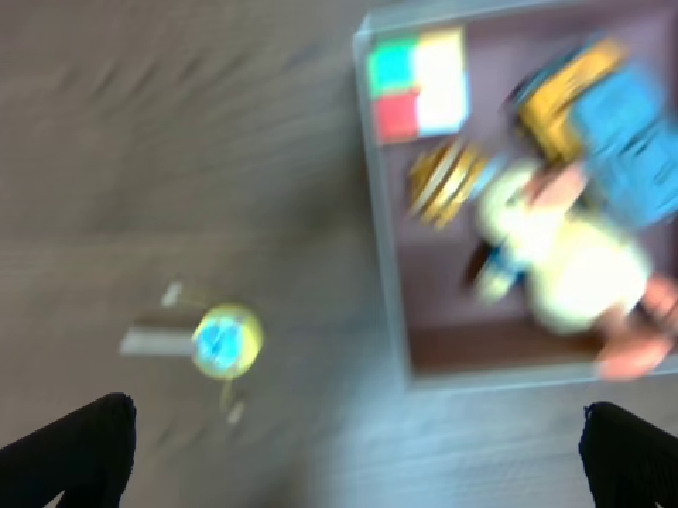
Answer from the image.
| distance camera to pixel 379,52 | 9.8 inches |
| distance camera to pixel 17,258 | 14.5 inches |
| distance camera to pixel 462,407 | 13.7 inches |
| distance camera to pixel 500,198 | 10.7 inches |
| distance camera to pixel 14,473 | 2.6 inches |
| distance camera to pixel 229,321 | 13.7 inches |
